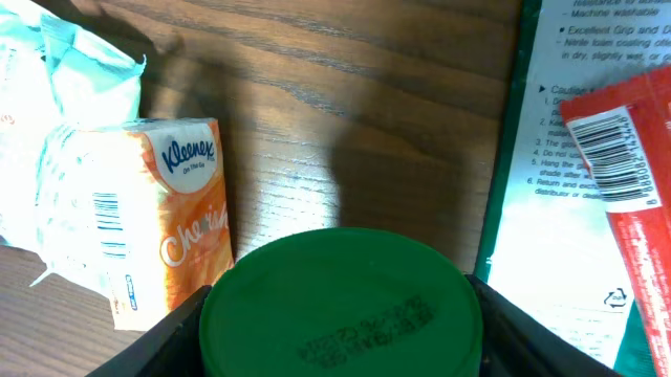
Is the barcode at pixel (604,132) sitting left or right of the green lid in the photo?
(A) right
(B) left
A
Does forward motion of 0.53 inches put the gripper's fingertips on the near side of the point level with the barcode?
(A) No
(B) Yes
B
